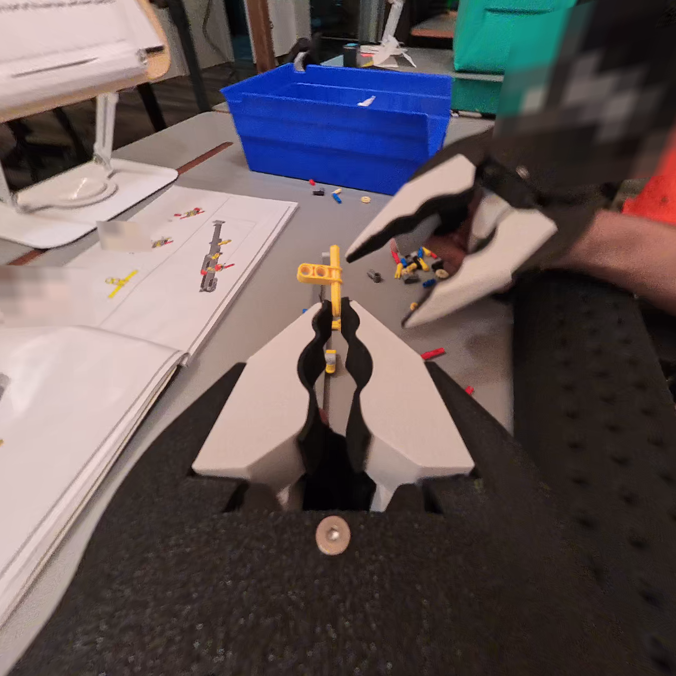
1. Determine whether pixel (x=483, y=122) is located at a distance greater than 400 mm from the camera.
Yes
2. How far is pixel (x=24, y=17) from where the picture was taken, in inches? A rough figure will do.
About 10 in from the camera.
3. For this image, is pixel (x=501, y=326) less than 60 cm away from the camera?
Yes
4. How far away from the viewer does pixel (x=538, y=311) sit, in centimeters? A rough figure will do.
The depth is 25 cm.
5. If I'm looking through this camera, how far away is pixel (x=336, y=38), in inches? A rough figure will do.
Maybe 185 in.
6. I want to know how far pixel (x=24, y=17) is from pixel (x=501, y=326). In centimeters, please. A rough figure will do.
Just about 52 cm.
